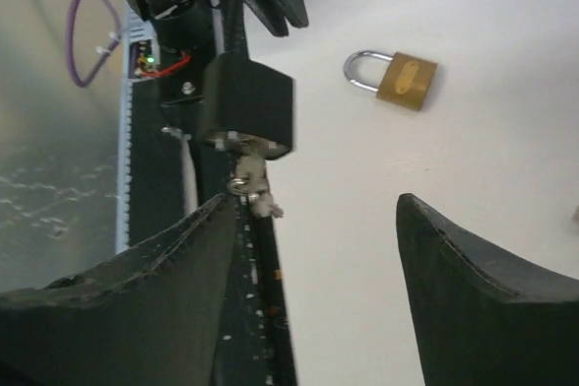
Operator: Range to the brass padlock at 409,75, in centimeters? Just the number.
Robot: 47.1
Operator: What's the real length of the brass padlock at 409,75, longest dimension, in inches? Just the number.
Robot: 4.0
